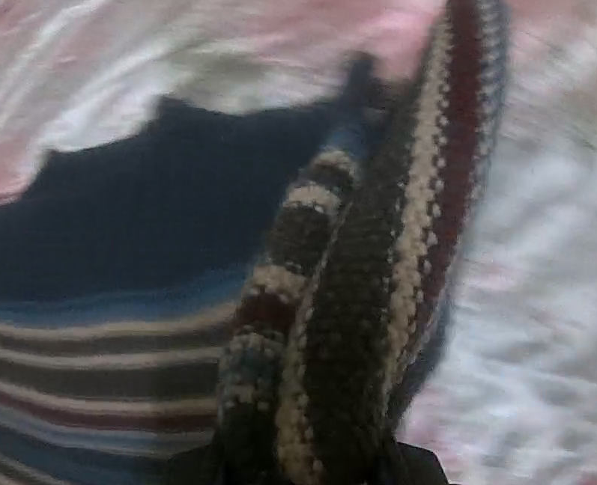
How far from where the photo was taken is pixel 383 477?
81 millimetres

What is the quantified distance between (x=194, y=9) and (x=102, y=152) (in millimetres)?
138

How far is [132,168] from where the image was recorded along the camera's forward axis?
0.299m

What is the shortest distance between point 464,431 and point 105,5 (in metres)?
0.486

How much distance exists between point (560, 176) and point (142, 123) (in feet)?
0.879

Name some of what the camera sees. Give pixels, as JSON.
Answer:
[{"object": "sweater", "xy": [338, 271]}]

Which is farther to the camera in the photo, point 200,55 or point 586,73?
point 200,55

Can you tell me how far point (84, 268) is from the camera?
10.82 inches

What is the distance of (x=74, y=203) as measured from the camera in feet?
1.032

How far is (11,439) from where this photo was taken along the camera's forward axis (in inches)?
10.38

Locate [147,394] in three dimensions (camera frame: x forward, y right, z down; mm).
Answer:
(220, -78, 77)

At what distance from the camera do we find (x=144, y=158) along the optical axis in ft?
0.972

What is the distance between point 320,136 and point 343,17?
94 mm

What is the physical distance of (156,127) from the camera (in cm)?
29.7

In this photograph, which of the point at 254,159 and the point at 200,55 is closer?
the point at 254,159

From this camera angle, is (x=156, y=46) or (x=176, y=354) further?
(x=156, y=46)

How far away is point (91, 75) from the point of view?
36.3cm

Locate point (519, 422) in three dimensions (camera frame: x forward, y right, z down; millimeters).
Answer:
(164, 91, 72)
